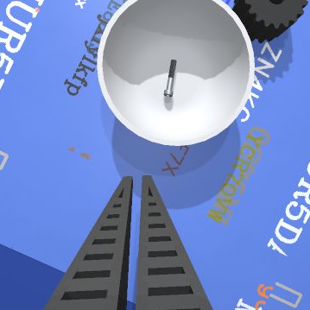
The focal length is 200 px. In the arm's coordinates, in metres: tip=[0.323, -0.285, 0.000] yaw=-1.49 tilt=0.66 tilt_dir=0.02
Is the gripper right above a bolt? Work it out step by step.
Bolt: at (170, 78)
Going straight down, the gripper lands at: (139, 170)
Error right in the image ≈ 0.024 m
Error up in the image ≈ 0.060 m
Image right, in the arm's axes = (cos(yaw), sin(yaw)) = (cos(-1.49), sin(-1.49)) = (0.081, -0.997)
Image up, in the arm's axes = (-sin(yaw), cos(yaw)) = (0.997, 0.081)
Move = error right × image right + error up × image up = 0.024 × (0.081, -0.997) + 0.060 × (0.997, 0.081) = (0.062, -0.019) m
Target = tip + move = (0.323, -0.285) + (0.062, -0.019) = (0.385, -0.304) m
Length of the move = √(0.062² + (-0.019)²) = 0.065 m
Lined up (within 0.02 m)? 0.065 ≥ 0.02, so no
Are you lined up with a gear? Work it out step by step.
Gear: at (268, 16)
Going straight down, the gripper lands at: (139, 170)
Error right in the image ≈ 0.086 m
Error up in the image ≈ 0.094 m
Image right, in the arm's axes = (cos(yaw), sin(yaw)) = (cos(-1.49), sin(-1.49)) = (0.081, -0.997)
Image up, in the arm's axes = (-sin(yaw), cos(yaw)) = (0.997, 0.081)
Move = error right × image right + error up × image up = 0.086 × (0.081, -0.997) + 0.094 × (0.997, 0.081) = (0.101, -0.078) m
Target = tip + move = (0.323, -0.285) + (0.101, -0.078) = (0.424, -0.363) m
Length of the move = √(0.101² + (-0.078)²) = 0.128 m
Lined up (within 0.02 m)? 0.128 ≥ 0.02, so no
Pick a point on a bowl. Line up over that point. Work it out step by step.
Bowl: at (198, 74)
Going straight down, the gripper lands at: (139, 170)
Error right in the image ≈ 0.043 m
Error up in the image ≈ 0.065 m
Image right, in the arm's axes = (cos(yaw), sin(yaw)) = (cos(-1.49), sin(-1.49)) = (0.081, -0.997)
Image up, in the arm's axes = (-sin(yaw), cos(yaw)) = (0.997, 0.081)
Move = error right × image right + error up × image up = 0.043 × (0.081, -0.997) + 0.065 × (0.997, 0.081) = (0.068, -0.038) m
Target = tip + move = (0.323, -0.285) + (0.068, -0.038) = (0.391, -0.323) m
Length of the move = √(0.068² + (-0.038)²) = 0.078 m
Lined up before moving (within 0.02 m)? 0.078 ≥ 0.02, so no
